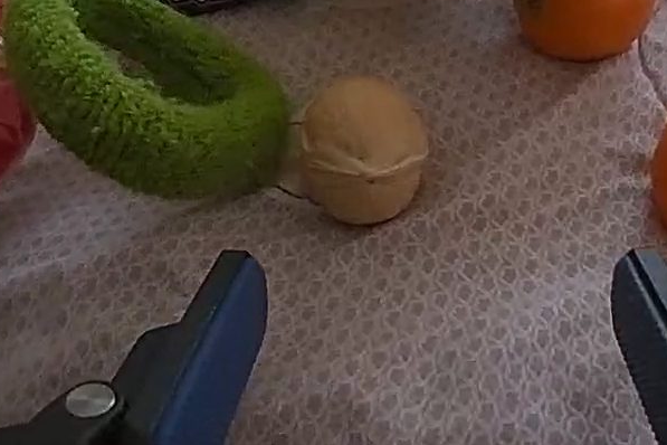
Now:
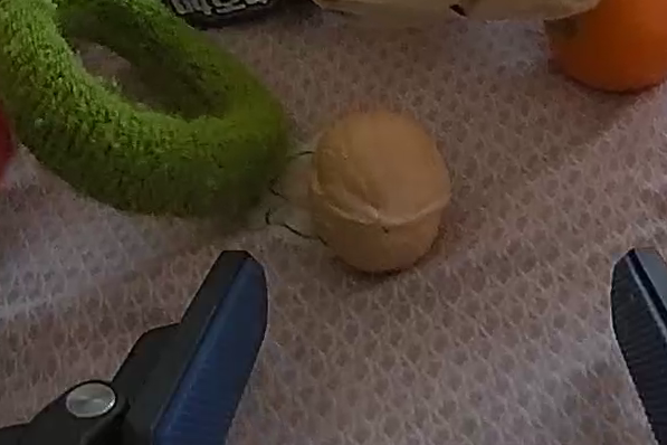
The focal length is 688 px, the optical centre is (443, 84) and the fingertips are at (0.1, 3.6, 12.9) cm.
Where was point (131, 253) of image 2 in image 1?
[136, 218]
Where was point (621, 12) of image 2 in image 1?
out of view
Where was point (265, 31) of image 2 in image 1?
[255, 15]
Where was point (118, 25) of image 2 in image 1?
[114, 19]
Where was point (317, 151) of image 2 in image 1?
[307, 118]
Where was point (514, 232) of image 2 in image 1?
[488, 187]
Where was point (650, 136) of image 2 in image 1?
[613, 101]
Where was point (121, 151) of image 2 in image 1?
[126, 133]
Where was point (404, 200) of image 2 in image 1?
[387, 154]
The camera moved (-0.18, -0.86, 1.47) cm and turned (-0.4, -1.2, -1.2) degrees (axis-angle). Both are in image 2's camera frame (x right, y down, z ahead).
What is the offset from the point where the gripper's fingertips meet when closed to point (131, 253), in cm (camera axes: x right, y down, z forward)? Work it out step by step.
Match in image 1: (136, 218)
Lens distortion: too large to triangulate
Depth ≈ 14.1 cm
Right of the camera ≈ -7.1 cm
Down from the camera ≈ 3.8 cm
Offset = (right, down, depth) - fingertips = (-7.1, 3.8, 14.1) - (0.1, 3.6, 12.9) = (-7.2, 0.2, 1.2) cm
Between the fingers? no
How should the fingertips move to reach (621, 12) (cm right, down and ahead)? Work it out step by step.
Match in image 1: out of view, so can't triangulate
Depth ≈ 15.4 cm
Right of the camera = (x - centre x) · depth / focal length = (621 - 443) · 15.4 / 688 = 4.0 cm
Down from the camera = (y - centre y) · depth / focal length = (12 - 84) · 15.4 / 688 = -1.6 cm
Offset = (right, down, depth) - fingertips = (4.0, -1.6, 15.4) - (0.1, 3.6, 12.9) = (3.9, -5.2, 2.5) cm
Between the fingers? no
